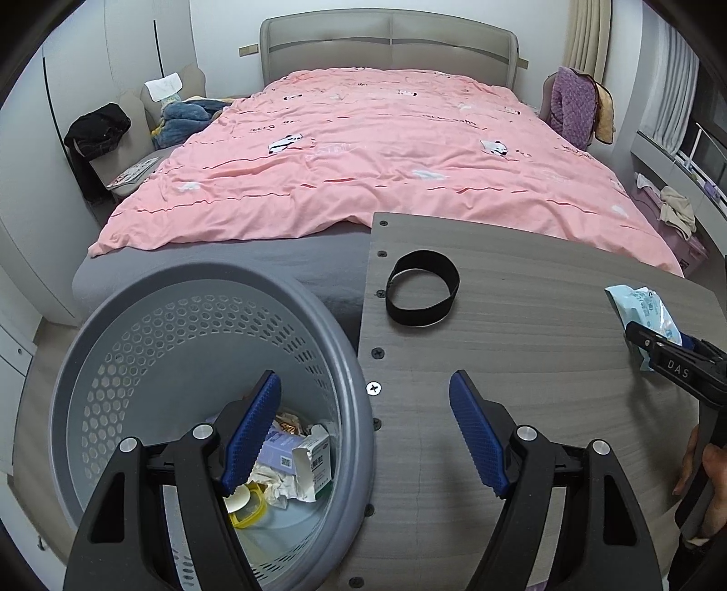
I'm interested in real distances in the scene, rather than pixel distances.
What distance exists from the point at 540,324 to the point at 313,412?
0.257 metres

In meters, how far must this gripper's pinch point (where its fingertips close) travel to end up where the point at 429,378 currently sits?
0.055

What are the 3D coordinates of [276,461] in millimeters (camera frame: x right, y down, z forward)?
(-104, 177, 285)

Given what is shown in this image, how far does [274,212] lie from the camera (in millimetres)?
448

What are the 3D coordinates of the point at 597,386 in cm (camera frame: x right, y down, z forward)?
(18.2, 5.9, 15.7)

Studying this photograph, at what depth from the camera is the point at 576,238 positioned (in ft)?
1.348

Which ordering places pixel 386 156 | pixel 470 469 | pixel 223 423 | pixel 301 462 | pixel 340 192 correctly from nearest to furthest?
pixel 223 423
pixel 470 469
pixel 301 462
pixel 340 192
pixel 386 156

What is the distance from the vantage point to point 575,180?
1.852 ft

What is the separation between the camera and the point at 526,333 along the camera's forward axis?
18.6cm

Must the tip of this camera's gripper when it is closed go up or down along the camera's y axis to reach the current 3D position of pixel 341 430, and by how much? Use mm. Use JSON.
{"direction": "down", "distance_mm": 24}

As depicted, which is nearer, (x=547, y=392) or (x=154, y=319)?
(x=547, y=392)

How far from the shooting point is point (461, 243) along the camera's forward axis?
0.240 meters

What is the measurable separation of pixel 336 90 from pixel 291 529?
5.134 ft

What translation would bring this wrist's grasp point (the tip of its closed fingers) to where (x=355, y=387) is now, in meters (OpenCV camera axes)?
(-0.005, 0.005, 0.010)

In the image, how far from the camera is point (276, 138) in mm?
651

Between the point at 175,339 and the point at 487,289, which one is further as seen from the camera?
the point at 175,339

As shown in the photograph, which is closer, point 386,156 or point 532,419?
point 532,419

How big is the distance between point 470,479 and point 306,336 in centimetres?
13.7

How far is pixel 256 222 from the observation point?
0.443 m

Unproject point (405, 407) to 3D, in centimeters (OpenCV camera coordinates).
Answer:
(2.4, 5.7, 15.8)

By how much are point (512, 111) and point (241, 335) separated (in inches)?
62.01

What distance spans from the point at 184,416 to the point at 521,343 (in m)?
0.367

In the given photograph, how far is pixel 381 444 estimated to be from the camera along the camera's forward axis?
144 millimetres

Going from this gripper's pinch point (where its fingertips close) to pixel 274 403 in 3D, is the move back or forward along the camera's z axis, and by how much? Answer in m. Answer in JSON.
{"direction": "back", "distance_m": 0.023}

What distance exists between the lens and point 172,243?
448 mm

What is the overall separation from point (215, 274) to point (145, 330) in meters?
0.103

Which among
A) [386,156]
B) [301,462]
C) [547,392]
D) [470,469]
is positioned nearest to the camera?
[470,469]
